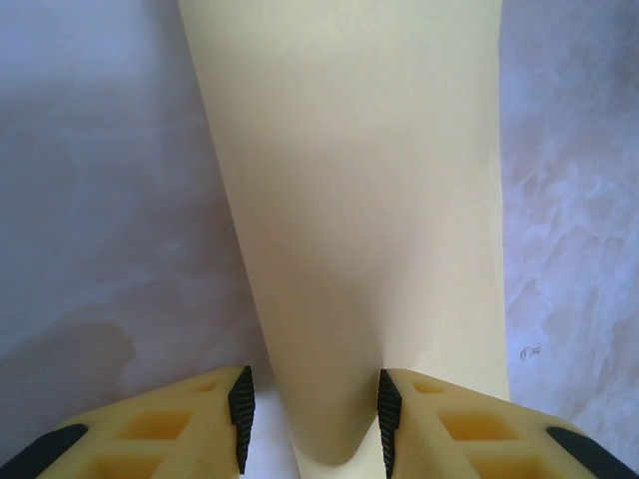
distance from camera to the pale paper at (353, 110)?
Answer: around 0.094m
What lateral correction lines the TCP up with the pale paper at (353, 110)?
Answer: 0.009m to the right
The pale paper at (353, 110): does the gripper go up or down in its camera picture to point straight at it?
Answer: up
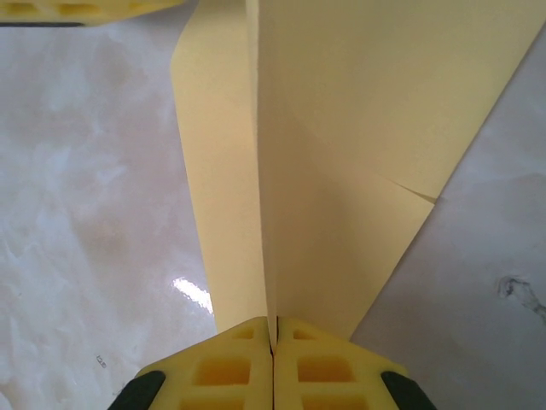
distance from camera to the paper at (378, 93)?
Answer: around 0.090m
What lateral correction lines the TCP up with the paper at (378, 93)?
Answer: 0.028m to the right
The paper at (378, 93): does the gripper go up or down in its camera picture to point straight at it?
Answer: up
